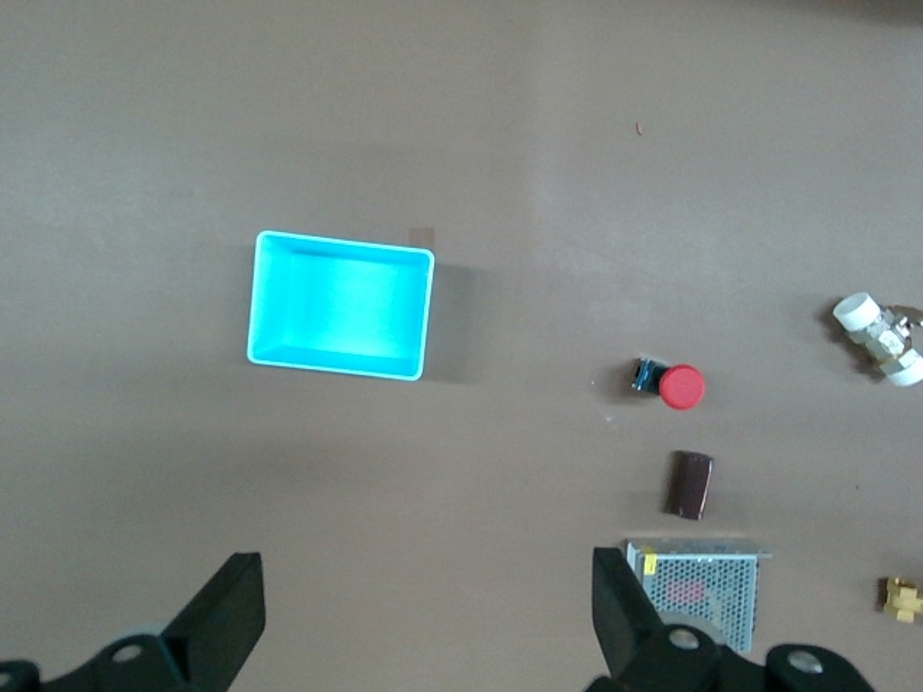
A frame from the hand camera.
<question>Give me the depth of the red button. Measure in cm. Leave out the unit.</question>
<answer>47.3</answer>
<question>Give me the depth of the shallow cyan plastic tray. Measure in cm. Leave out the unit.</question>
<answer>52.8</answer>
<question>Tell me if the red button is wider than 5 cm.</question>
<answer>no</answer>
